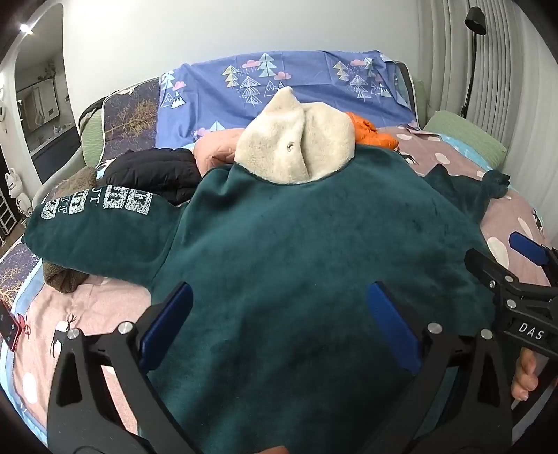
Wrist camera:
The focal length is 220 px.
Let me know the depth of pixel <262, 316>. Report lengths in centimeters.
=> 19.8
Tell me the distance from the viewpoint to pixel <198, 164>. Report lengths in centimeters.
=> 39.4
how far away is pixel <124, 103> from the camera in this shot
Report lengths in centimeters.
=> 82.3
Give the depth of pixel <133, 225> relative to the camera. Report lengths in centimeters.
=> 27.4
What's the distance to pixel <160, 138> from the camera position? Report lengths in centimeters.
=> 86.2
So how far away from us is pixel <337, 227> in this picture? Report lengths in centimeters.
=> 26.7
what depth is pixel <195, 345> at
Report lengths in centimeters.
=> 17.6
